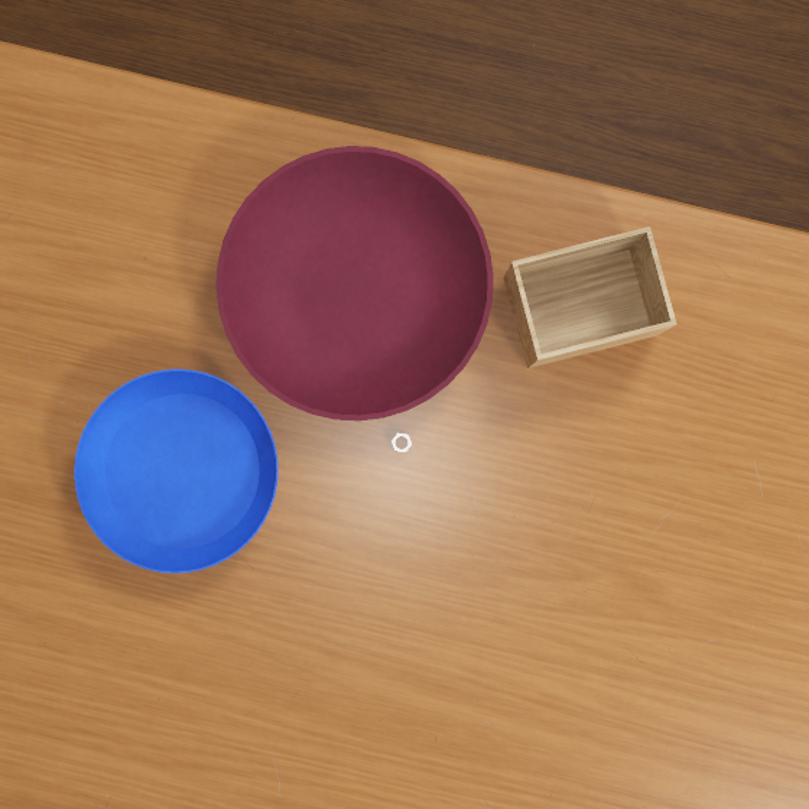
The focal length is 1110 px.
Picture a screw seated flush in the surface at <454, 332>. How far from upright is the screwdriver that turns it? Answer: approx. 41°
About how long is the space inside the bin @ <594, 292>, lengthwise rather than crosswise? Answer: approx. 7 centimetres
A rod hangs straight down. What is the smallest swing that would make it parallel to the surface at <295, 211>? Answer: approx. 55°
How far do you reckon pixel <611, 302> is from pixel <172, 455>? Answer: approx. 25 centimetres
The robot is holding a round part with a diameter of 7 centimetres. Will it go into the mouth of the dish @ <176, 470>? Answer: yes
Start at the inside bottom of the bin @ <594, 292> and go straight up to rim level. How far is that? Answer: approx. 4 centimetres
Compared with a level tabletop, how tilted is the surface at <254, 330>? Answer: approx. 42°
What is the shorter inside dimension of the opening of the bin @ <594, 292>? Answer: approx. 5 centimetres
